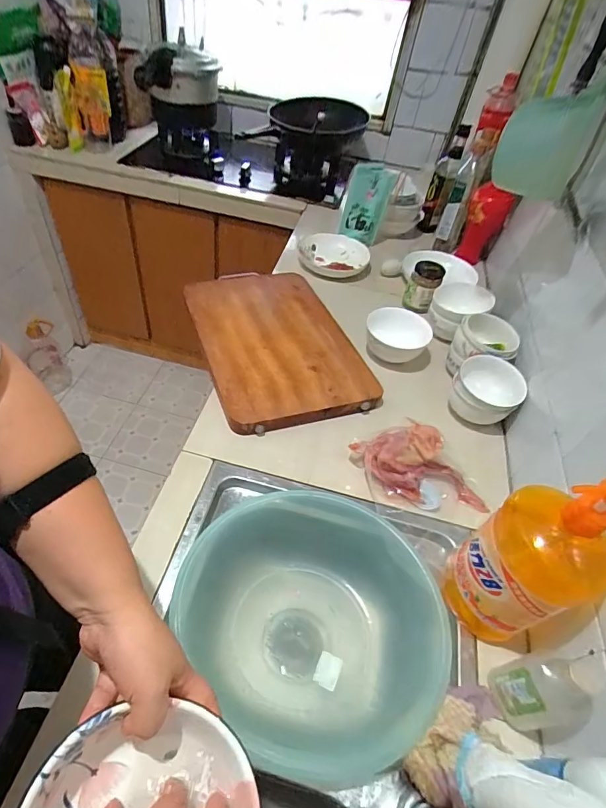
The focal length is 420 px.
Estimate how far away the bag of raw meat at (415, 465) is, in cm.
64.3
